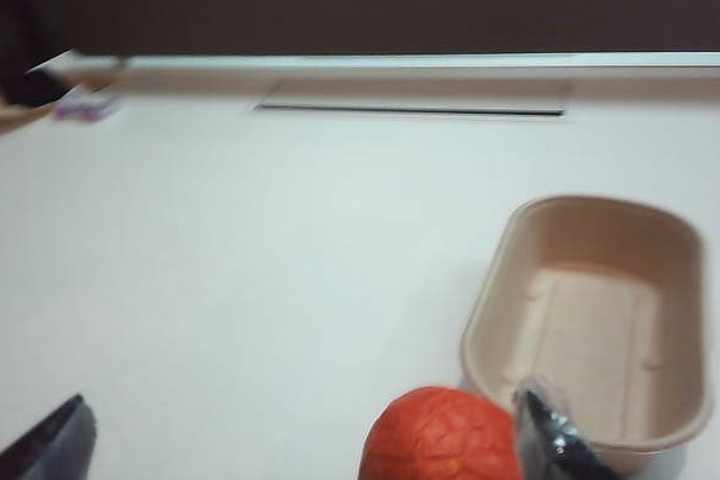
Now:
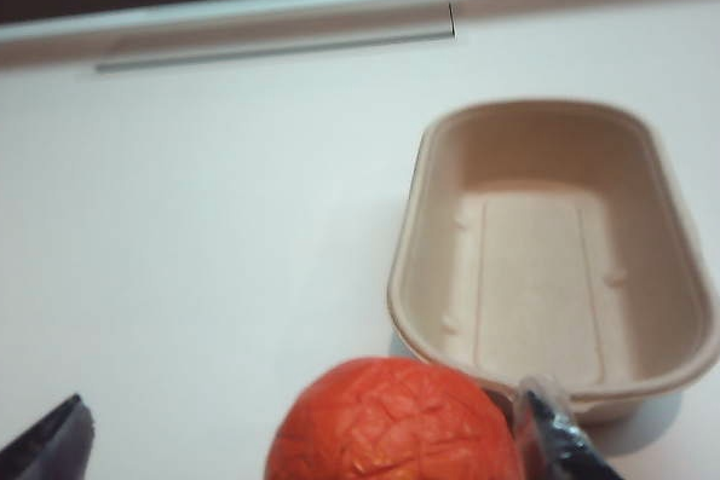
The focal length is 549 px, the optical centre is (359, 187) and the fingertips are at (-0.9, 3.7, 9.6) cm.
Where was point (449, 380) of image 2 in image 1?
[493, 411]
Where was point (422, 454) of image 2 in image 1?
[467, 453]
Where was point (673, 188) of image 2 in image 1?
[706, 297]
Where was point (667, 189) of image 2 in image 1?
[701, 297]
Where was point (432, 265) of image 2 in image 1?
[500, 326]
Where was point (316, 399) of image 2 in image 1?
[402, 407]
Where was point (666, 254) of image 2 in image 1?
[688, 350]
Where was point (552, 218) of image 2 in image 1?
[611, 303]
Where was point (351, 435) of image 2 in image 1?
[423, 433]
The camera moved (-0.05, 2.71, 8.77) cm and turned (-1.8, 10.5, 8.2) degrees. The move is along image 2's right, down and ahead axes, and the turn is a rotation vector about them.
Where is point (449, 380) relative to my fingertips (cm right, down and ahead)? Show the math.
Match in image 1: (493, 411)
Lens distortion: small, but there's too little parallax to triangulate reliably
Depth by eye ~ 15.5 cm
Right of the camera = (x - centre x) * depth / focal length = (449 - 359) * 15.5 / 549 = 2.5 cm
Down from the camera = (y - centre y) * depth / focal length = (380 - 187) * 15.5 / 549 = 5.4 cm
Offset = (right, down, depth) - fingertips = (2.5, 5.4, 15.5) - (-0.9, 3.7, 9.6) = (3.4, 1.7, 5.9) cm
Is that point where the fingertips would close? no
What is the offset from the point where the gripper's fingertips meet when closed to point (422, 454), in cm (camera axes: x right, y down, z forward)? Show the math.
Match in image 1: (467, 453)
Lens distortion: small
With the camera's turn undone = (467, 453) rotated by (1.8, -10.5, -8.2) degrees = (399, 416)
Disparity in y = 416 - 454 = -38 px
Pixels from centre = 416 - 187 = 229 px
Depth = (focal length * move down - pixels from centre * move ahead) / disparity = (549 * 2.71 - 229 * 8.77) / (-38) = (1487.79 - 2008.33) / (-38) = -520.54 / (-38) = 13.7 cm
Right of the camera = (x - centre x) * depth / focal length = (422 - 359) * 13.7 / 549 = 1.6 cm
Down from the camera = (y - centre y) * depth / focal length = (454 - 187) * 13.7 / 549 = 6.7 cm
Offset = (right, down, depth) - fingertips = (1.6, 6.7, 13.7) - (-0.9, 3.7, 9.6) = (2.5, 3.0, 4.1) cm
Is that point where the fingertips would close? no
